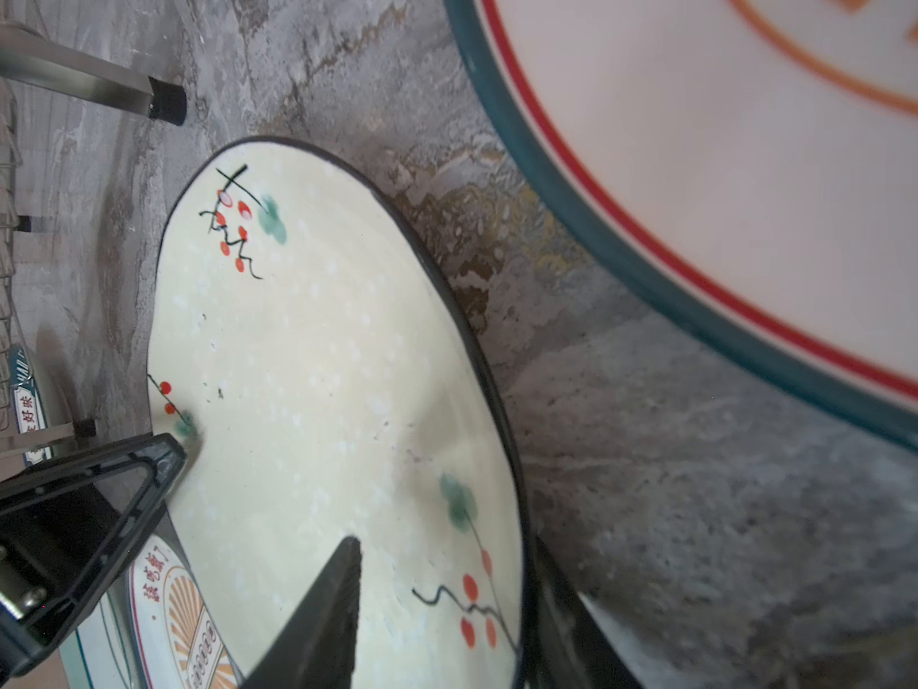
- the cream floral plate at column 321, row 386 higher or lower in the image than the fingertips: higher
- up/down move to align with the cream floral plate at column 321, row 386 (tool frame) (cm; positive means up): 1.7
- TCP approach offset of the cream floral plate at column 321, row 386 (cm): 4.7
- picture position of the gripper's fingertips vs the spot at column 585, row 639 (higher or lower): higher
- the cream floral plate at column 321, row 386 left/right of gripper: left
